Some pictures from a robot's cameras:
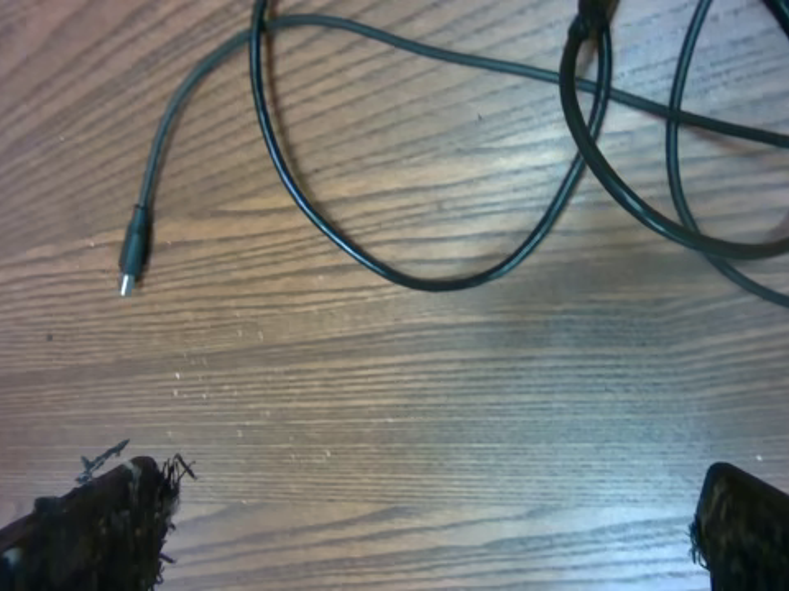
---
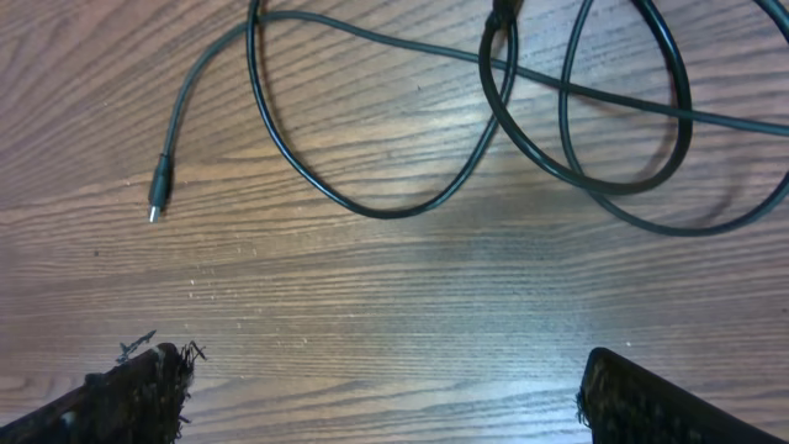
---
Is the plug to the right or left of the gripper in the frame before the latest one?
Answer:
left
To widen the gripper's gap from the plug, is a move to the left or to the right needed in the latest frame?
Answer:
right
